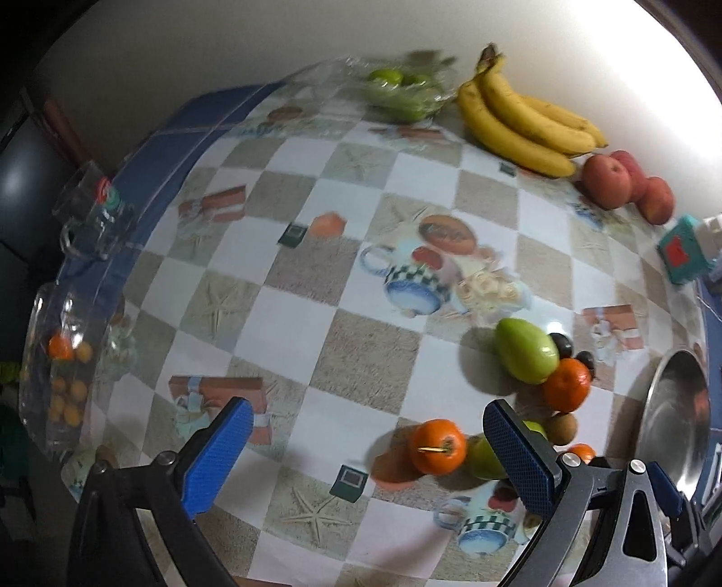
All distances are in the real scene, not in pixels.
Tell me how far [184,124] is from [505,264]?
560 millimetres

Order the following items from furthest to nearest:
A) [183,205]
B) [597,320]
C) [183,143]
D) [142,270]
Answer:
[183,143] > [183,205] > [142,270] > [597,320]

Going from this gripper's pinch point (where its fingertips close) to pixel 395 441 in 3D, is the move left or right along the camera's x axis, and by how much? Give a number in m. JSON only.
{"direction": "right", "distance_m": 0.021}

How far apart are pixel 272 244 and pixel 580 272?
294mm

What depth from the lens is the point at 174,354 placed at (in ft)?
0.648

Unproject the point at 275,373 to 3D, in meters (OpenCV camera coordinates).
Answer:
(-0.066, 0.040, 0.192)

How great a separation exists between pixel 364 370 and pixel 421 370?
0.131 ft

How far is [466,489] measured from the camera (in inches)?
6.31

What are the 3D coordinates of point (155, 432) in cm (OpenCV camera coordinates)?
(-18.3, 10.0, 17.5)

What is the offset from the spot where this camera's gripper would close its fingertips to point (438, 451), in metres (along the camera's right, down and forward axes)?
(0.043, 0.043, 0.014)

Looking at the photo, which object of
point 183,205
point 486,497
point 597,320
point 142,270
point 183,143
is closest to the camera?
point 486,497

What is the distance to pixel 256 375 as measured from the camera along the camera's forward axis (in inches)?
7.54

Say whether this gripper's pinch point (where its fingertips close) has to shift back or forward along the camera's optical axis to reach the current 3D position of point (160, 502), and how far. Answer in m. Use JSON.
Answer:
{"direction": "back", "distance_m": 0.087}

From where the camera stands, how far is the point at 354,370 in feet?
0.630

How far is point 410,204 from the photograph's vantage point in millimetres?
235

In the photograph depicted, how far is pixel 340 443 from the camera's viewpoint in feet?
0.574

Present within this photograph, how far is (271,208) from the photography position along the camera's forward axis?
0.785 feet

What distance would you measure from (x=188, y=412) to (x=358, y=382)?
5.59 inches

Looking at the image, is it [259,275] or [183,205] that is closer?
[259,275]

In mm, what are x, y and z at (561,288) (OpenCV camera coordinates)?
(179, -27, 206)

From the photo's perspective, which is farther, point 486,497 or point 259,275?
point 259,275

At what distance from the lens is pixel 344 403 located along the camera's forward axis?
184mm

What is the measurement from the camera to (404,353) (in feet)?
0.639

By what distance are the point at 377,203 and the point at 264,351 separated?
0.160 meters

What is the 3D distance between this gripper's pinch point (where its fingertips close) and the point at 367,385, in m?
0.059

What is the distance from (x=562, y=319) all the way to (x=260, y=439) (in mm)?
261

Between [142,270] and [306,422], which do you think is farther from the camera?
[142,270]
